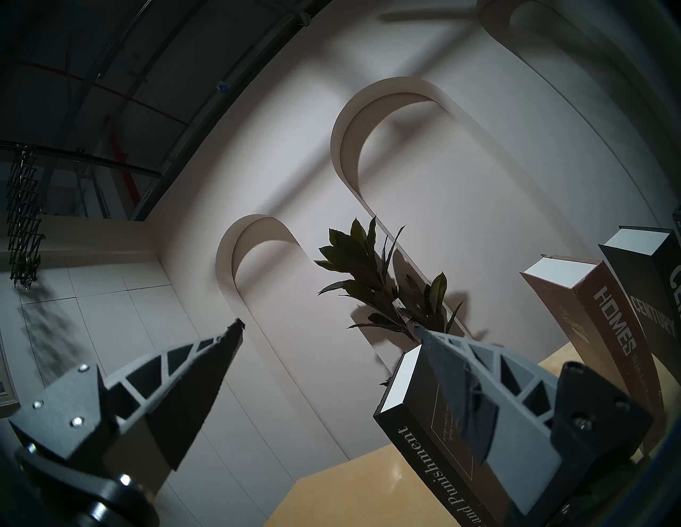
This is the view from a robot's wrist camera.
**Question:** distance the point at column 275, row 131 and the point at column 533, row 284
A: 1.89 m
B: 0.89 m
**Answer:** A

**Question:** distance the point at column 556, row 213 and the point at column 314, row 312
A: 2.91 m
B: 1.64 m
C: 5.17 m
**Answer:** B

**Question:** distance the point at column 344, row 188 and the point at column 293, row 377
A: 3.07 m
B: 0.72 m
C: 1.49 m
**Answer:** C

**Question:** I want to know how far the point at column 314, row 312 is from the camera.
A: 1.06 m
B: 1.92 m
**Answer:** B

